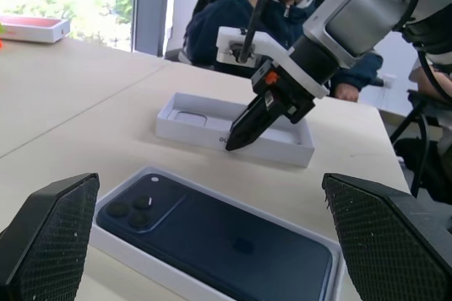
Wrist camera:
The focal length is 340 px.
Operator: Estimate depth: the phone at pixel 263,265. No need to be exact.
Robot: 22 centimeters
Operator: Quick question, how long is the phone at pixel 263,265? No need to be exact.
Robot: 16 centimeters
